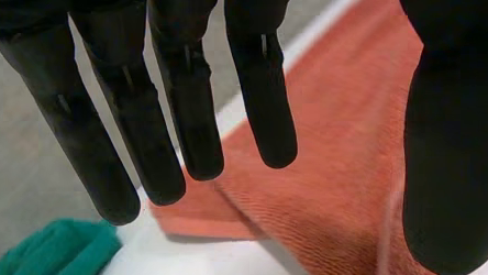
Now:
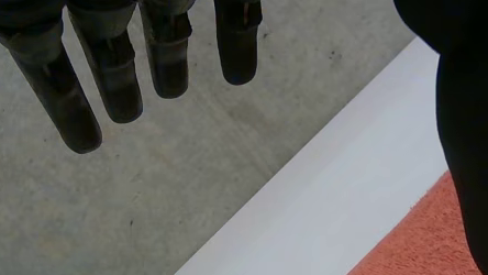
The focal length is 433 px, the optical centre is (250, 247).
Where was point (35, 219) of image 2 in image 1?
[9, 113]
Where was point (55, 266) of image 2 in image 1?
[32, 163]
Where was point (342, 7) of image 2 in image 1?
out of view
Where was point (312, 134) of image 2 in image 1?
[290, 38]
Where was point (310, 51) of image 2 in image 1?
out of view
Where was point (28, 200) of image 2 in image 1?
out of view
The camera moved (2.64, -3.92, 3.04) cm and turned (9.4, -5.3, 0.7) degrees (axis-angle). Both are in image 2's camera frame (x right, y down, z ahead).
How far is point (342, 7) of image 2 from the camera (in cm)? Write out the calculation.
In image 1: out of view, so can't triangulate
Estimated depth: about 69.3 cm
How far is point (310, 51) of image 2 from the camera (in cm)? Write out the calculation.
In image 1: out of view, so can't triangulate
Estimated depth: about 68.7 cm
